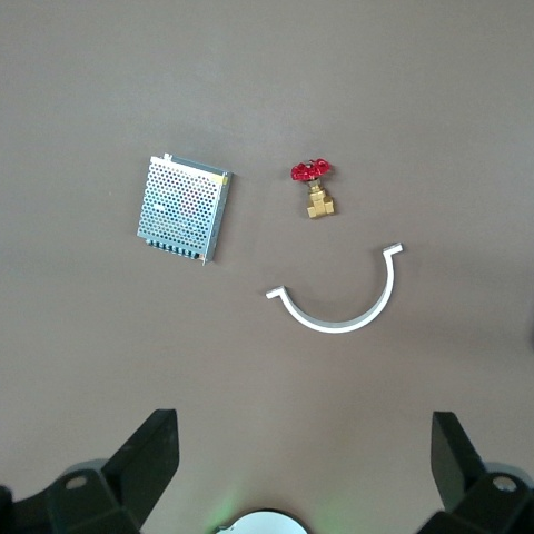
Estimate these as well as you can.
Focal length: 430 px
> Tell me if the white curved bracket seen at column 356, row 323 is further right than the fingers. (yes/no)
yes
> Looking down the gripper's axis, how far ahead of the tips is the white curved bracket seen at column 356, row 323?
It's 439 millimeters.
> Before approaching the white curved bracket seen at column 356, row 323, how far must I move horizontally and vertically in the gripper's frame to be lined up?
It's 44 millimeters right and 48 millimeters down.
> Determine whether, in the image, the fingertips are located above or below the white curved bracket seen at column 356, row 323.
The fingertips appear below the white curved bracket seen at column 356, row 323 in the image.
